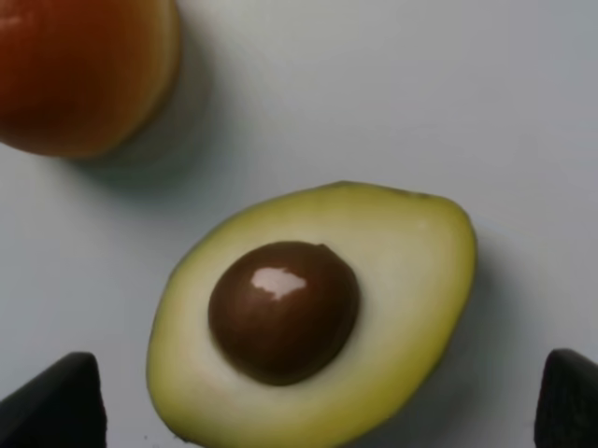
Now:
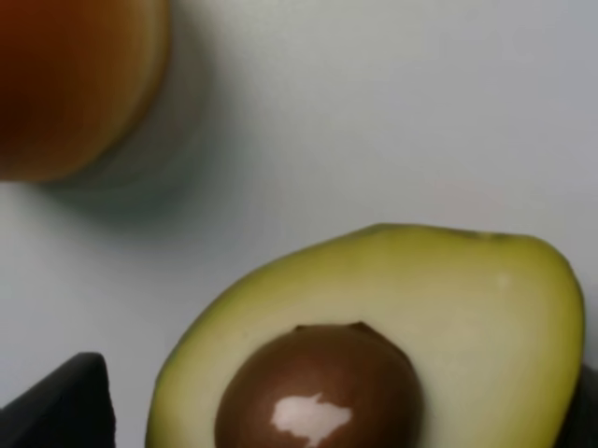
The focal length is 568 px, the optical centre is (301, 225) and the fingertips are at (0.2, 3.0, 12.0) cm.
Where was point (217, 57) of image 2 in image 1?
[216, 69]
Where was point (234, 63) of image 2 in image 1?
[229, 73]
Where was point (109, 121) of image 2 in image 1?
[133, 113]
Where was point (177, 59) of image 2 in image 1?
[185, 70]
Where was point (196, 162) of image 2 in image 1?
[199, 149]
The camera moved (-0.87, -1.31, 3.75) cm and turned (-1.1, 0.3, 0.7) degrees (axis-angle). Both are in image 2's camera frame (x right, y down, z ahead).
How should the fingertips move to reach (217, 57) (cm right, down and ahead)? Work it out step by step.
Same point in image 1: (216, 69)
Lens distortion: small, but there's too little parallax to triangulate reliably
Depth by eye ≈ 14.5 cm
Right of the camera = (x − centre x) × depth / focal length = (217 − 301) × 14.5 / 568 = -2.1 cm
Down from the camera = (y − centre y) × depth / focal length = (57 − 225) × 14.5 / 568 = -4.3 cm
Offset = (right, down, depth) − fingertips = (-2.1, -4.3, 14.5) − (0.2, 3.0, 12.0) = (-2.3, -7.3, 2.5) cm
Between the fingers? no
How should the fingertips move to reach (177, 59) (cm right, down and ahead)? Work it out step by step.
Same point in image 1: (185, 70)
Lens distortion: small
With the camera's turn undone = (185, 70) rotated by (1.1, -0.3, -0.7) degrees = (179, 60)
Disparity in x = 179 − 177 = 2 px, too small to triangulate
Depth by eye ≈ 14.6 cm
Right of the camera = (x − centre x) × depth / focal length = (177 − 301) × 14.6 / 568 = -3.2 cm
Down from the camera = (y − centre y) × depth / focal length = (59 − 225) × 14.6 / 568 = -4.3 cm
Offset = (right, down, depth) − fingertips = (-3.2, -4.3, 14.6) − (0.2, 3.0, 12.0) = (-3.4, -7.3, 2.6) cm
Between the fingers? no
